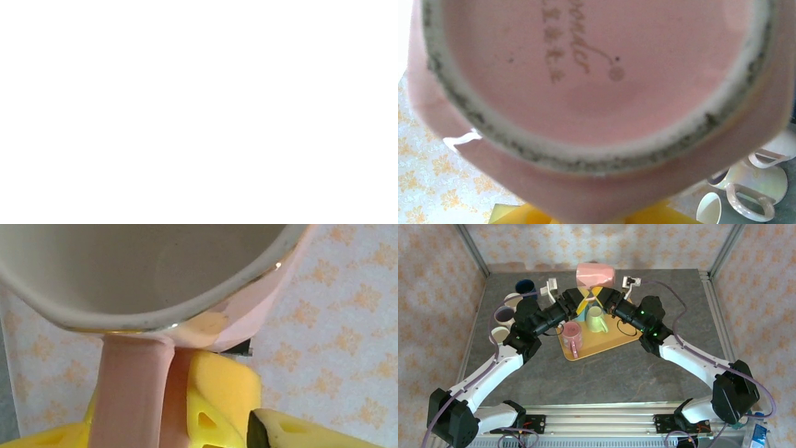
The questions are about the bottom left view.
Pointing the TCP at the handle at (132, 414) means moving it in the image up.
